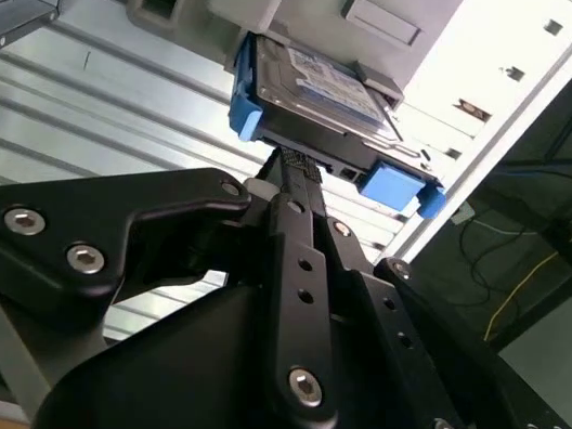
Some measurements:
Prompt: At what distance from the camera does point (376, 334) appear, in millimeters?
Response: 86 mm

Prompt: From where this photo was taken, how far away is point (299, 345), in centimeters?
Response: 7.2 cm

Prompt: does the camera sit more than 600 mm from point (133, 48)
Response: no

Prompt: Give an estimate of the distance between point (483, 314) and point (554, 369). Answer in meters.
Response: 0.315 m

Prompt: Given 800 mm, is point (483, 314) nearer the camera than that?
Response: no

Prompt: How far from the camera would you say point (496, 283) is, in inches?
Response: 66.1 in

